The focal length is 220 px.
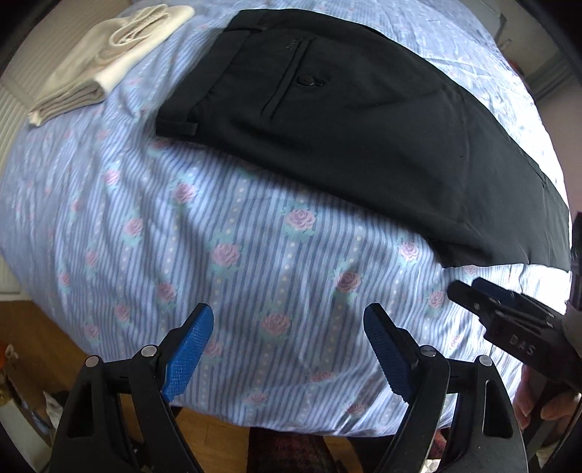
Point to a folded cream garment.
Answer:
[106,62]

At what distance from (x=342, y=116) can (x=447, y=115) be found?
0.151 metres

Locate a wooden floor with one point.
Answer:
(47, 349)

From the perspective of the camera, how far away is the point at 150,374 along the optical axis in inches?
2.16

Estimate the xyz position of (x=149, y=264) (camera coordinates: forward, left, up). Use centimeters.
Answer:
(17.9, 13.1, -1.8)

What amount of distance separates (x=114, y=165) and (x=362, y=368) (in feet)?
1.108

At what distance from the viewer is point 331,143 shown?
6.67 inches

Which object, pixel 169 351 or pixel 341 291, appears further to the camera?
pixel 341 291

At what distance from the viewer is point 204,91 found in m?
0.161

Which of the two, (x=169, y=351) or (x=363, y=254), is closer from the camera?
(x=169, y=351)

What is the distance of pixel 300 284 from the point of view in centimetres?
18.4

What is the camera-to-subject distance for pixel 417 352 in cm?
6.7

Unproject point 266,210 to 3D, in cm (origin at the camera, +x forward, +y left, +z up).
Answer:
(18.4, 1.9, 2.9)

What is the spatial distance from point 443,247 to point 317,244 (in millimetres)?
139

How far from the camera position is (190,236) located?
7.11 inches

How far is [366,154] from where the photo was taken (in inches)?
6.64

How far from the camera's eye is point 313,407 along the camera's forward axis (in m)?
0.184

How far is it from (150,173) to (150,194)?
0.023 meters
